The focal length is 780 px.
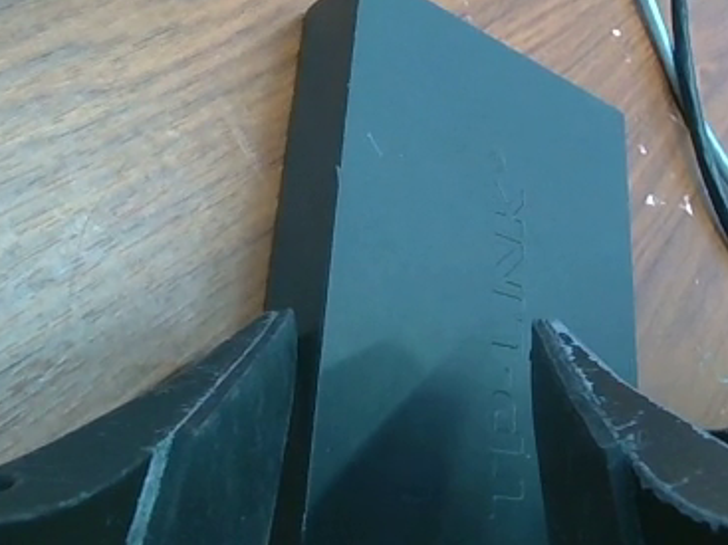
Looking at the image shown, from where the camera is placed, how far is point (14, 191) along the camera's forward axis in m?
0.147

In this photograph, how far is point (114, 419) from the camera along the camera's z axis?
0.324 ft

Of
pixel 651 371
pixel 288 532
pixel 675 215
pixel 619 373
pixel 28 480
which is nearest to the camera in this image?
pixel 28 480

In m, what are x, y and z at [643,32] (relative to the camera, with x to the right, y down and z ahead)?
(0.113, -0.097, 0.295)

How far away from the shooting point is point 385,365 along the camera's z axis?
0.467 feet

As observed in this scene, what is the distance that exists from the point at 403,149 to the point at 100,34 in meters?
0.067

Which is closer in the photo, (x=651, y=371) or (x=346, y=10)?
(x=346, y=10)

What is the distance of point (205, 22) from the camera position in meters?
0.177

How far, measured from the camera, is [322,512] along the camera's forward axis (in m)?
0.128

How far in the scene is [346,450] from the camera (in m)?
0.133

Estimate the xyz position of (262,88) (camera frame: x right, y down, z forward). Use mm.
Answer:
(-23, -43, 182)

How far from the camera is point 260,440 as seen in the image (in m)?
0.121

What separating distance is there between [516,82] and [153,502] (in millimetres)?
136

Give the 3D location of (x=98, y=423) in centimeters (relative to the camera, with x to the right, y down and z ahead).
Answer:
(-3.1, 1.8, 9.8)

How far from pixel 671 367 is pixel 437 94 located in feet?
0.476

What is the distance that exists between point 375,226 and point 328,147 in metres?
0.020

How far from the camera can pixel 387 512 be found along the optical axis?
135mm

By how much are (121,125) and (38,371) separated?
50 millimetres

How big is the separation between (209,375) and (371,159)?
0.058m

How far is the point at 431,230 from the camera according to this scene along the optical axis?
15.6 centimetres

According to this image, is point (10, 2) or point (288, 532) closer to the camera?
point (288, 532)

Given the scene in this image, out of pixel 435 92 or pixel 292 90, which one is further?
pixel 292 90

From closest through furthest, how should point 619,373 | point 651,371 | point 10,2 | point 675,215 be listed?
point 10,2, point 619,373, point 651,371, point 675,215
